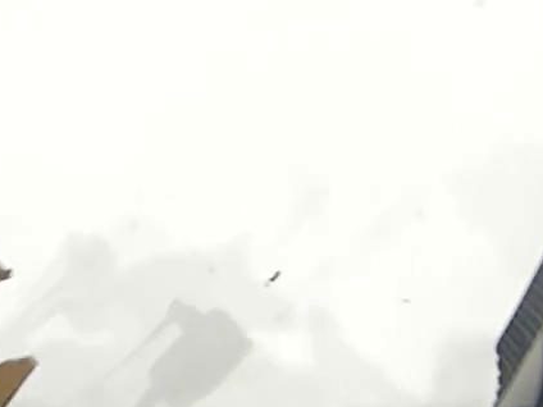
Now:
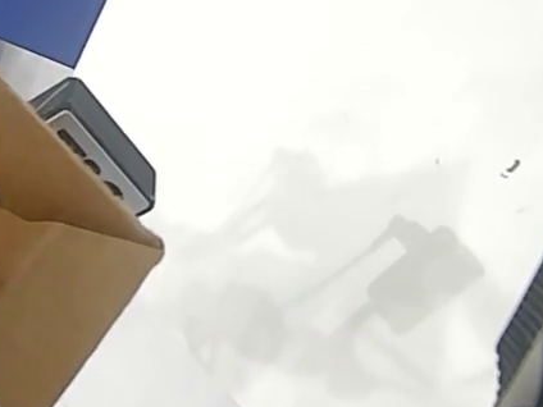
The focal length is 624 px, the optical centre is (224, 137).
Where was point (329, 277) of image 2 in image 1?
[115, 361]
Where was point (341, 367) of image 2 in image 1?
out of view
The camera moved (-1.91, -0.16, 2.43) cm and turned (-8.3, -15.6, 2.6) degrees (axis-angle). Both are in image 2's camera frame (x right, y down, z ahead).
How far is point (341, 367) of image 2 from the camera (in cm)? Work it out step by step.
Match in image 1: out of view, so can't triangulate
Depth by eye ≈ 35.3 cm
